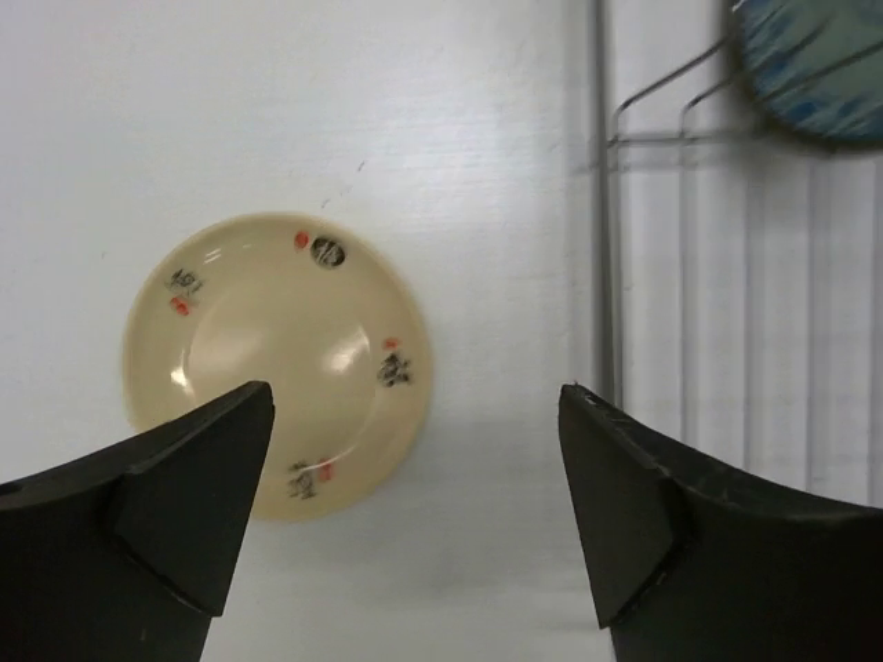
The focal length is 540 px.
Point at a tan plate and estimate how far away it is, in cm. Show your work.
Location: (283, 299)
Edge pixels: (159, 266), (406, 451)
Apparent size = √((406 − 159)² + (451 − 266)²) = 309 px
Real size ≈ 15.4 cm
Depth = focal length × real size ÷ apparent size = 540 × 15.4 ÷ 309 = 26.9 cm
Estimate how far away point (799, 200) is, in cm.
26.2
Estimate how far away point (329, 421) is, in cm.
28.3
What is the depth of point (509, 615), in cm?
29.0
